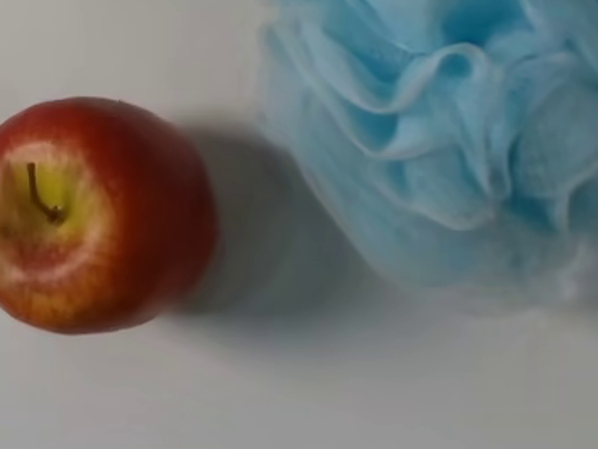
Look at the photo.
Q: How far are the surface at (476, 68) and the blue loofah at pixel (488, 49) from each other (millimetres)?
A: 7 millimetres
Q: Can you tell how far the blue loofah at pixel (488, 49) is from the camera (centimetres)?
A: 27.6 centimetres
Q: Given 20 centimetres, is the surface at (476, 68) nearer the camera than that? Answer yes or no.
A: no
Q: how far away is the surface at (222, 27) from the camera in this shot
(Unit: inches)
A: 15.3 inches
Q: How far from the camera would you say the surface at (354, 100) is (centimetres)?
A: 28.6 centimetres
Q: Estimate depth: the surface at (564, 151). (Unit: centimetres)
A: 27.1 centimetres
